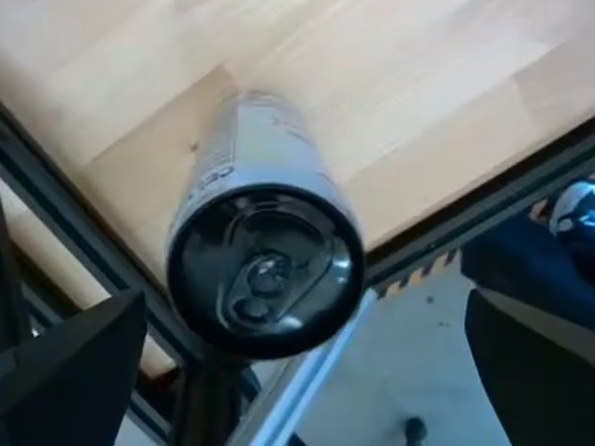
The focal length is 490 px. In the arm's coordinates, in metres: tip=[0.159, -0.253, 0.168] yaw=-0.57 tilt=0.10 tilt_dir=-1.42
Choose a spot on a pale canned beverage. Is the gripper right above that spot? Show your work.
Pale canned beverage: pixel (263, 241)
Going straight down, the gripper lands at: (287, 251)
Offset right in the image ≈ -0.007 m
Offset up in the image ≈ 0.003 m
Image right, in the arm's axes = (cos(yaw), sin(yaw)) = (cos(-0.57), sin(-0.57)) = (0.842, -0.540)
Image up, in the arm's axes = (-sin(yaw), cos(yaw)) = (0.540, 0.842)
Move = offset right × image right + offset up × image up = -0.007 × (0.842, -0.540) + 0.003 × (0.540, 0.842) = (-0.004, 0.006) m
Target = tip + move = (0.159, -0.253) + (-0.004, 0.006) = (0.155, -0.247) m
Length of the move = √((-0.004)² + 0.006²) = 0.007 m
Lined up (within 0.02 m)? 0.007 < 0.02, so yes
